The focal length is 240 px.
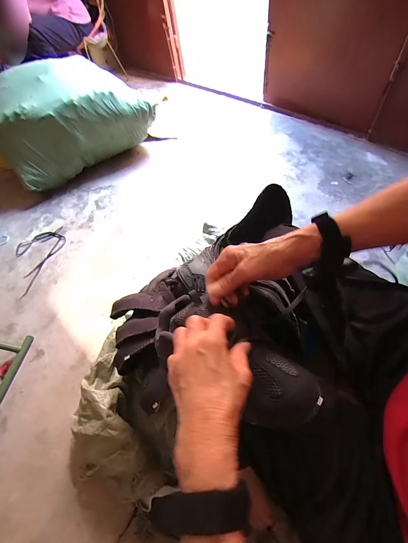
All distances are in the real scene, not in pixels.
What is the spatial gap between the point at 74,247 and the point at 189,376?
41.89 inches

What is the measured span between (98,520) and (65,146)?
1.433 meters

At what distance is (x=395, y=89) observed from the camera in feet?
3.689

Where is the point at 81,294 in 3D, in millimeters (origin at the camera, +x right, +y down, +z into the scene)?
(-455, 93, 945)

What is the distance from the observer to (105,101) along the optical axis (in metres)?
1.206

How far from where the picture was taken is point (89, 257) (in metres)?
1.071

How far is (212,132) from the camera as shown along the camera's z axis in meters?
1.560

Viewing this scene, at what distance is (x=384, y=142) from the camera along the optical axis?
130.1 cm

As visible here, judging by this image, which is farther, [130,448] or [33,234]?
[33,234]

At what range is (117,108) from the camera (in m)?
1.242

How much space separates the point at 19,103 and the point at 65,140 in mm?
193

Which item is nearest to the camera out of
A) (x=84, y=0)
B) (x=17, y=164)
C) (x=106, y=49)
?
(x=17, y=164)

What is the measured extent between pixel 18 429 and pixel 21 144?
114.1 cm

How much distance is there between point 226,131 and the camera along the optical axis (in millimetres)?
1597

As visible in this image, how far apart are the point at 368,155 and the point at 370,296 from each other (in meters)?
1.240

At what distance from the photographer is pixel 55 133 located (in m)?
1.204

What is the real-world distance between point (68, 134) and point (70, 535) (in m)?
1.457

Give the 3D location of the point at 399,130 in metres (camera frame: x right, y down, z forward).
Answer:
(1.072, -0.766, 1.296)

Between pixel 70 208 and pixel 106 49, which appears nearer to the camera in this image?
pixel 70 208

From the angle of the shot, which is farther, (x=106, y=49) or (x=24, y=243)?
(x=106, y=49)

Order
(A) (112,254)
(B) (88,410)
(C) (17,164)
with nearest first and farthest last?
(B) (88,410)
(A) (112,254)
(C) (17,164)

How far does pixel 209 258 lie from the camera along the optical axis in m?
0.540

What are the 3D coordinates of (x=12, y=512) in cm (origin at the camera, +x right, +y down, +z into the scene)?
(-48.0, 61.2, 61.6)
